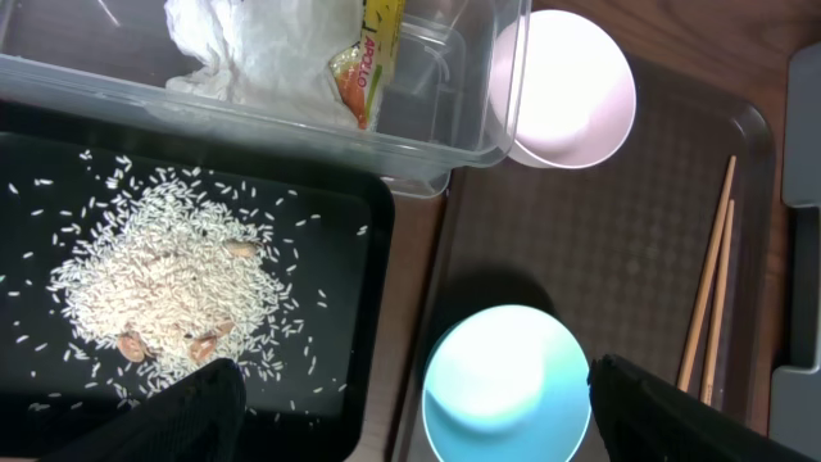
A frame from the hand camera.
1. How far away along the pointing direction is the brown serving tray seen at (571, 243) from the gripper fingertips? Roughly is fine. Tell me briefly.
24cm along the approach axis.
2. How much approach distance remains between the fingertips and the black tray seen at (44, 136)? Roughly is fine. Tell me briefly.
19cm along the approach axis.
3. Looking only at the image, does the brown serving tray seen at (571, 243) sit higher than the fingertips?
Yes.
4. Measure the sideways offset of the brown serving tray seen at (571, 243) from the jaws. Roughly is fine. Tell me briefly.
From here, 13cm to the right.
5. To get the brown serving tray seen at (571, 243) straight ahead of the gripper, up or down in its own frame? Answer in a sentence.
Move the gripper down.
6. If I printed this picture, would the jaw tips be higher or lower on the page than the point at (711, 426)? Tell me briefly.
The jaw tips are higher in the picture.
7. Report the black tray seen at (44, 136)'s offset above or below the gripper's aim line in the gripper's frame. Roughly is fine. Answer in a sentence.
Shift 1cm up to line up.
